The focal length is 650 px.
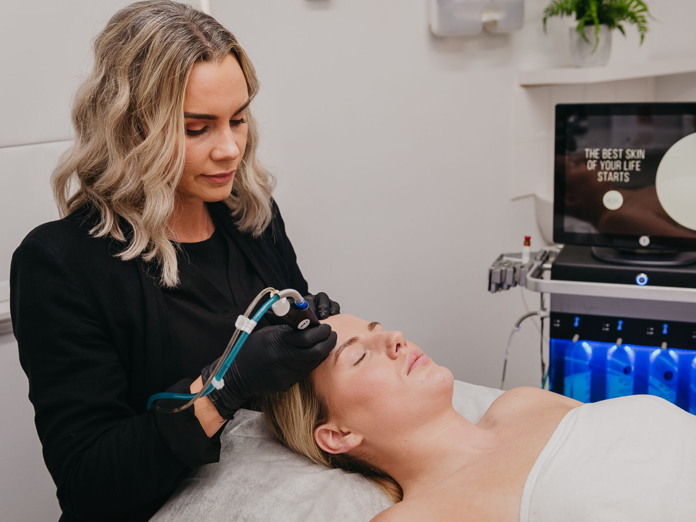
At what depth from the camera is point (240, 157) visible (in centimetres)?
129

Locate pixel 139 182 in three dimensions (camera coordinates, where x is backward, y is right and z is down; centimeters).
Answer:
(-118, -38, -14)

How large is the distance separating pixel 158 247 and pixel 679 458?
38.2 inches

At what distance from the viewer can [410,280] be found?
2.30 metres

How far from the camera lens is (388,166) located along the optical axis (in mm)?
2166

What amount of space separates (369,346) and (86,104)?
2.30 ft

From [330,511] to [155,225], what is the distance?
1.96 ft

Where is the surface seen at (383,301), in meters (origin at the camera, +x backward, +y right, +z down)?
(-2.24, 0.12, 0.14)

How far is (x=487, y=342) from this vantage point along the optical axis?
2588mm

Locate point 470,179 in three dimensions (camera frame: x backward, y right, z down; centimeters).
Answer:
(-239, 45, -30)

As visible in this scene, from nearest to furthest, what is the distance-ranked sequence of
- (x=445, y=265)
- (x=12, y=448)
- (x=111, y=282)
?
(x=111, y=282), (x=12, y=448), (x=445, y=265)

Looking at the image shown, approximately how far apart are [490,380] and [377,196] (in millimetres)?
969

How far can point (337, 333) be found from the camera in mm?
1303

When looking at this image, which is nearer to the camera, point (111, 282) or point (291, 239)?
point (111, 282)

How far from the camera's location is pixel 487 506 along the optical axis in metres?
1.05

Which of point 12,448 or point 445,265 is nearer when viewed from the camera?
point 12,448

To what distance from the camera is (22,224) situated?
1551mm

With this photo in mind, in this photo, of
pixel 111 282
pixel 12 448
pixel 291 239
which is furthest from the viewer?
pixel 291 239

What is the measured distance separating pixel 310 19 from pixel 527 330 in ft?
5.09

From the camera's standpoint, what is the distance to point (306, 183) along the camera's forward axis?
1997mm

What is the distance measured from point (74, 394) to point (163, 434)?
0.56ft

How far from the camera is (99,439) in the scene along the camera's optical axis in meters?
1.07

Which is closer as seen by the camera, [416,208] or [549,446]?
[549,446]
